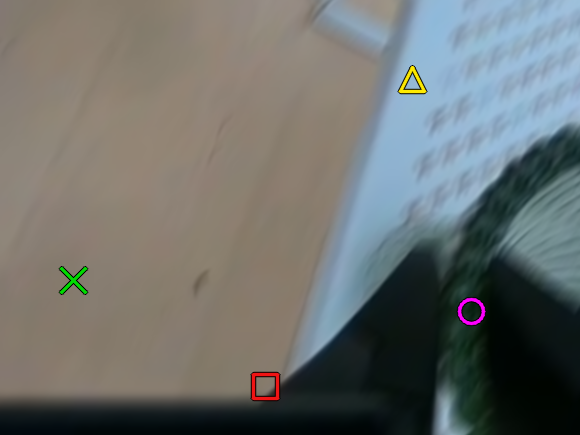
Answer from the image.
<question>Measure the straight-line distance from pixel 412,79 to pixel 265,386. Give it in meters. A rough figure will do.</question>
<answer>0.20 m</answer>
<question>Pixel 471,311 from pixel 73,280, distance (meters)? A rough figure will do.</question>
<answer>0.25 m</answer>
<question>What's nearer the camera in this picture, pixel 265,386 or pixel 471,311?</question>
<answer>pixel 471,311</answer>
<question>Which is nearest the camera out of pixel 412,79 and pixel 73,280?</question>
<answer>pixel 412,79</answer>
